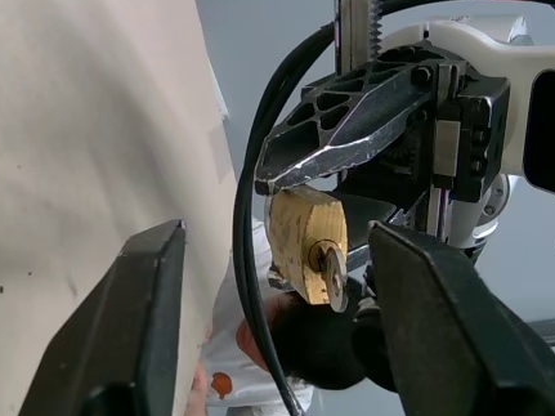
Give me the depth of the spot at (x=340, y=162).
14 centimetres
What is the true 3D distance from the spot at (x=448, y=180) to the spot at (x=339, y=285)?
7 centimetres
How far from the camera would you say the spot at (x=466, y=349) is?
7 centimetres
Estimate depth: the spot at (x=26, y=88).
18 centimetres
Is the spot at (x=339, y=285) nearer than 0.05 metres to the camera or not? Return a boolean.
False
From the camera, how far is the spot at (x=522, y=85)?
17 centimetres
